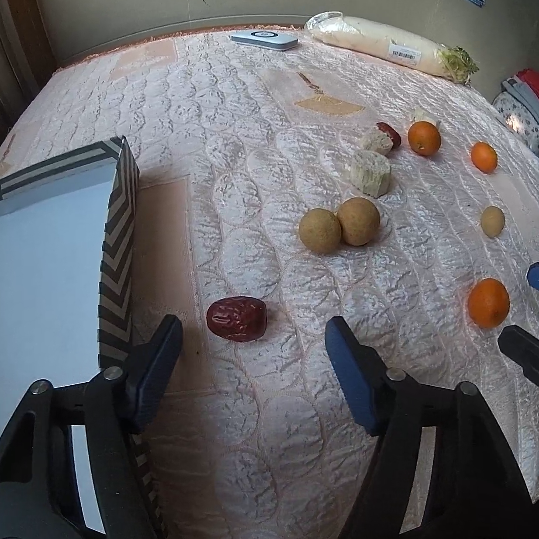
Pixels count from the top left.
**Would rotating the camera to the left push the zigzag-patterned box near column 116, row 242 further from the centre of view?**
No

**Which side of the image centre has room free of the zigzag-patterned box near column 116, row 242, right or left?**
Right

